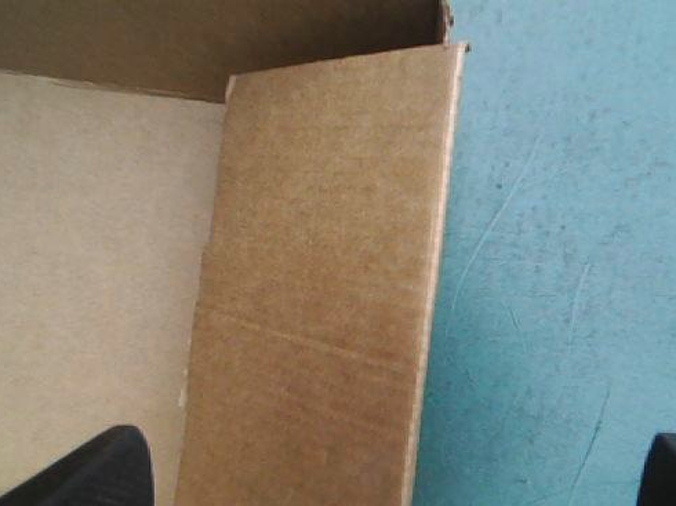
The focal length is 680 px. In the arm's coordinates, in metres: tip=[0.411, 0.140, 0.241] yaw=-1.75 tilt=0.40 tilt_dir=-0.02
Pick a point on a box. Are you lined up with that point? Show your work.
Box: pixel (91, 117)
Where the gripper would land: (404, 442)
Gap right in the image ≈ -0.137 m
Gap up in the image ≈ 0.111 m
Image right, in the arm's axes = (cos(yaw), sin(yaw)) = (cos(-1.75), sin(-1.75)) = (-0.178, -0.984)
Image up, in the arm's axes = (-sin(yaw), cos(yaw)) = (0.984, -0.178)
Move = gap right * image right + gap up * image up = -0.137 * (-0.178, -0.984) + 0.111 * (0.984, -0.178) = (0.134, 0.115) m
Goal = tip + move = (0.411, 0.140) + (0.134, 0.115) = (0.545, 0.255) m
Length of the move = sqrt(0.134^2 + 0.115^2) = 0.177 m
Lined up (within 0.02 m)? 0.177 >= 0.02, so no
